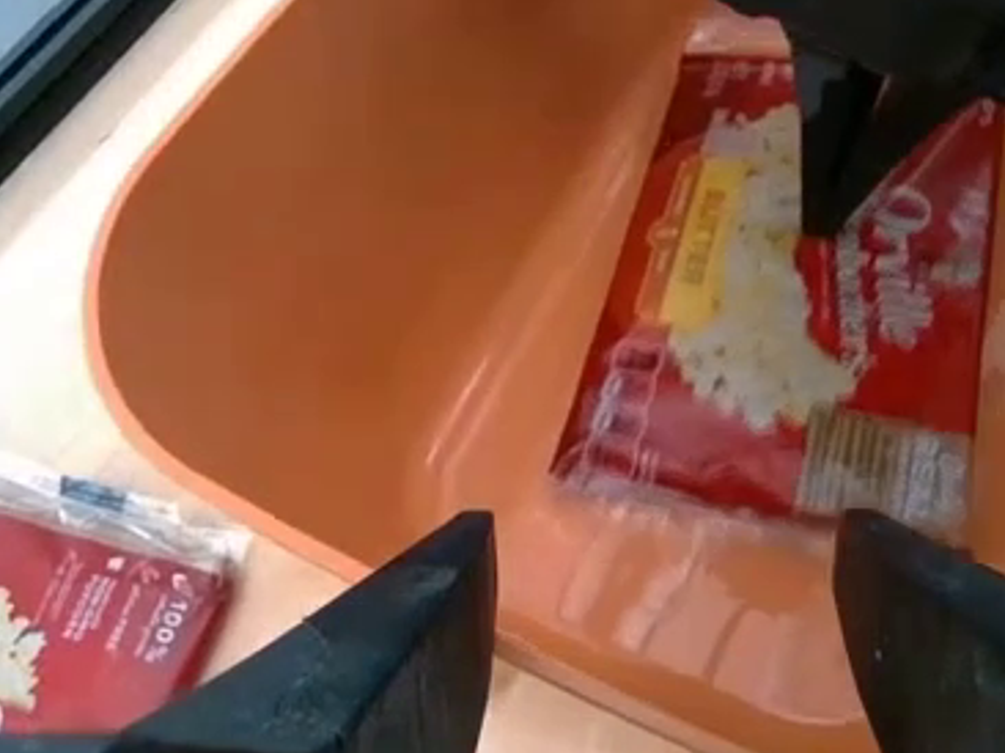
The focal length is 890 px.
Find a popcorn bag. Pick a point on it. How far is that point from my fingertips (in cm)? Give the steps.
Where the fingertips would meet: at (671, 562), depth ≈ 11.0 cm
Popcorn bag: at (781, 372), depth ≈ 24.0 cm
Forward = object depth − fingertip depth = 24.0 − 11.0 = 13.0 cm
Right of the fingertips ≈ 4.2 cm
Down from the fingertips ≈ -2.8 cm
Straight-line distance = √(forward² + right² + down²) = √(13.0² + 4.2² + (-2.8)²) = 13.9 cm
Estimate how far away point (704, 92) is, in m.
0.288
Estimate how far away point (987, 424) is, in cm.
23.3
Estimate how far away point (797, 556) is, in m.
0.220
